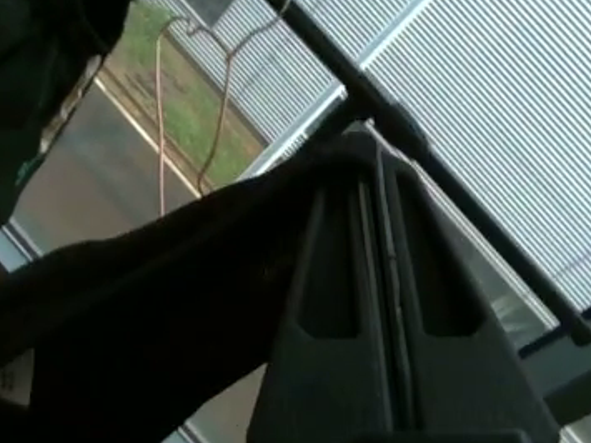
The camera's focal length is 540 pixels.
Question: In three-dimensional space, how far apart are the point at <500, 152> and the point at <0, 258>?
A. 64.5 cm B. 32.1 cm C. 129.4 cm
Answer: C

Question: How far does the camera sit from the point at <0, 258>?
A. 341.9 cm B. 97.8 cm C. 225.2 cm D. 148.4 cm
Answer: D

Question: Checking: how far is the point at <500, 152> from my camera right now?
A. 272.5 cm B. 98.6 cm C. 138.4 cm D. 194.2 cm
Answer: B

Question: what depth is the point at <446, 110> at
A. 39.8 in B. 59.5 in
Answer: A

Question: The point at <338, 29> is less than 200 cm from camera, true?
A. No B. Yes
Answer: B

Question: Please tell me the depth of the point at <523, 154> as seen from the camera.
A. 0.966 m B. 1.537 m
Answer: A

